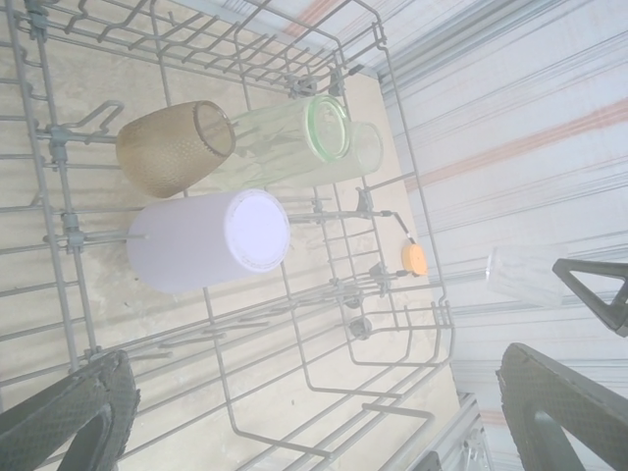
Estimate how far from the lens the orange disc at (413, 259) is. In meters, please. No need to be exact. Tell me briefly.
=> About 0.72 m from the camera.
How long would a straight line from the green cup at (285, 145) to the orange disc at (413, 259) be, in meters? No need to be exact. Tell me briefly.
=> About 0.45 m.
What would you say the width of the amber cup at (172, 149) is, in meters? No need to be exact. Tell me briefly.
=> roughly 0.07 m
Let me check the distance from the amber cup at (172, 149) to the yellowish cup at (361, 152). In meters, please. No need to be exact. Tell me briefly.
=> Approximately 0.20 m.
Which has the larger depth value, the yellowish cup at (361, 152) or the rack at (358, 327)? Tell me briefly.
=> The rack.
